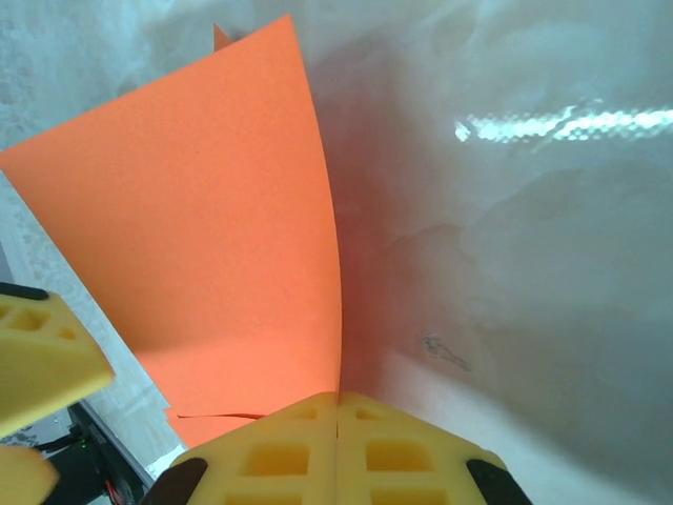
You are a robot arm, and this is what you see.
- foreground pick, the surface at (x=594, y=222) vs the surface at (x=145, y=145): the surface at (x=594, y=222)
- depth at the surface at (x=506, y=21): 3 in
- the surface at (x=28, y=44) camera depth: 9 in
